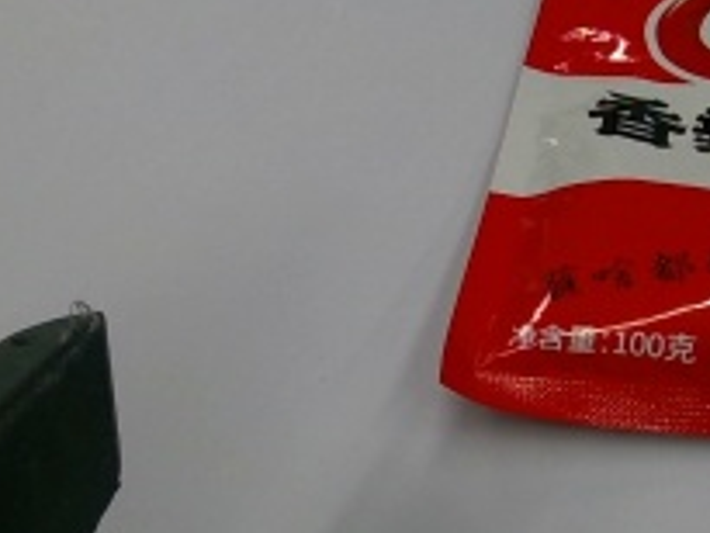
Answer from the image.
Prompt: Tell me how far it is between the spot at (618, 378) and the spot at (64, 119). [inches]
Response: It's about 7.3 inches.

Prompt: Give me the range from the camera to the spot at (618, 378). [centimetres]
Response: It's about 15.3 centimetres away.

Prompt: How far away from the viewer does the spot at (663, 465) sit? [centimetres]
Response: Somewhere near 15.2 centimetres.

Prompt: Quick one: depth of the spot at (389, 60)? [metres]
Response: Roughly 0.247 metres.

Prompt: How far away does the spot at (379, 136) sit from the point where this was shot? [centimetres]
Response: Close to 22.4 centimetres.

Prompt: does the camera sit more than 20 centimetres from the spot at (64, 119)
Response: Yes.

